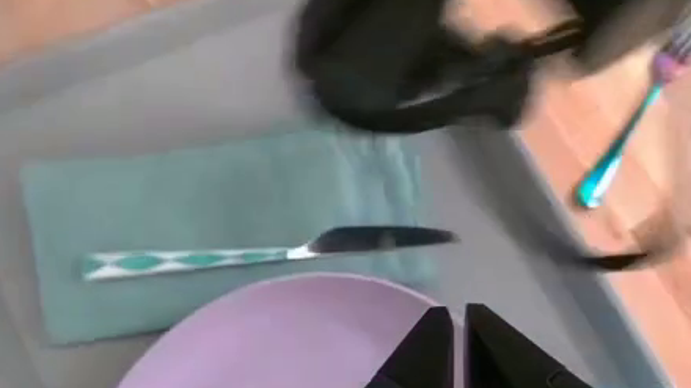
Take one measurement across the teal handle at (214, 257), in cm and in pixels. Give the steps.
Real span ≈ 12.3 cm
Opposite edges: (82, 268), (290, 251)
Apparent span = √((290 − 82)² + (268 − 251)²) = 209 px
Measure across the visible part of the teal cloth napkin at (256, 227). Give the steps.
Real span ≈ 23.7 cm
Opposite edges: (35, 255), (420, 208)
Apparent span = √((420 − 35)² + (255 − 208)²) = 388 px
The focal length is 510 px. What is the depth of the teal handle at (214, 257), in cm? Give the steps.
Distance from the camera = focal length × real span / apparent span = 510 × 12.3 / 209 = 30.0 cm
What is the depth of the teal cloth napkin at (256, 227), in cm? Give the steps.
Distance from the camera = focal length × real span / apparent span = 510 × 23.7 / 388 = 31.2 cm
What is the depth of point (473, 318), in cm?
9.4
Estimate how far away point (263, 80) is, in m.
0.35
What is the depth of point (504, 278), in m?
0.35
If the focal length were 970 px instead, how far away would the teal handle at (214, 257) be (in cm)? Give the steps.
Distance from the camera = focal length × real span / apparent span = 970 × 12.3 / 209 = 57.1 cm
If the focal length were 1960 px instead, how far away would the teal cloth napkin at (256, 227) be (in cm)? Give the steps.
Distance from the camera = focal length × real span / apparent span = 1960 × 23.7 / 388 = 119.7 cm
